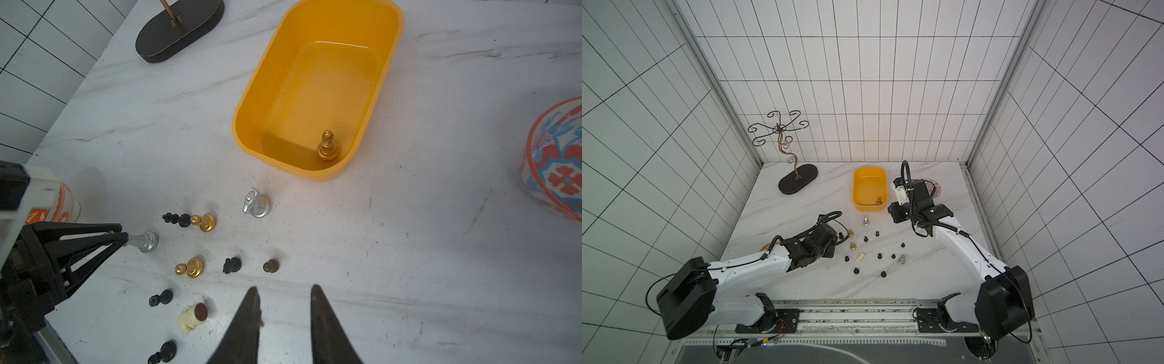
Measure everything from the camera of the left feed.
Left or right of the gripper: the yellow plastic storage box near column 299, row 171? right
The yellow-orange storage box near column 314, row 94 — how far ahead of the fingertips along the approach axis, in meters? 0.285 meters
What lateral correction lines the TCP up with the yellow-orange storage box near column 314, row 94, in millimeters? right 48 millimeters
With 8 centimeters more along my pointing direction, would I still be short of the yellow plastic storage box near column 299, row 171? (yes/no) yes
